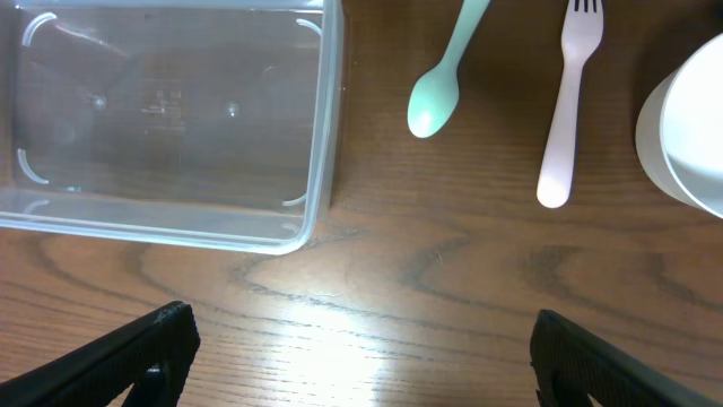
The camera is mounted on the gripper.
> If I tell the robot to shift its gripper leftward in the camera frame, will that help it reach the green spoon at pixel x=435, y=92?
no
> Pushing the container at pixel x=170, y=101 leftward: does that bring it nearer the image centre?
no
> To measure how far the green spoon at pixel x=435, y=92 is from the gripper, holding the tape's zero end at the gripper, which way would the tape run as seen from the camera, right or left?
right
